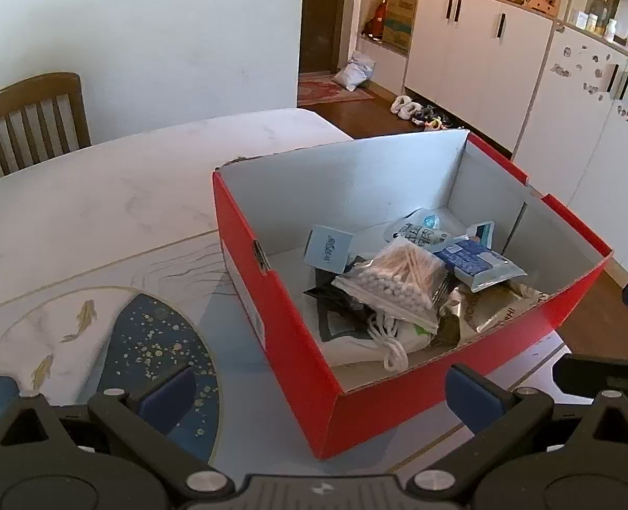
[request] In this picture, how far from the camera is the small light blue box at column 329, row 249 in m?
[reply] 0.290 meters
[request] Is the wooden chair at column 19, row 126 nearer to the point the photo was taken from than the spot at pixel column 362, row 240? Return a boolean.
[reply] False
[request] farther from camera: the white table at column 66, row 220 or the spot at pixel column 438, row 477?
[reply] The white table at column 66, row 220
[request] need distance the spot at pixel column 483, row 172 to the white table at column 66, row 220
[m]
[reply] 0.538 meters
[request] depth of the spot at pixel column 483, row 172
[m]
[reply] 0.398 meters
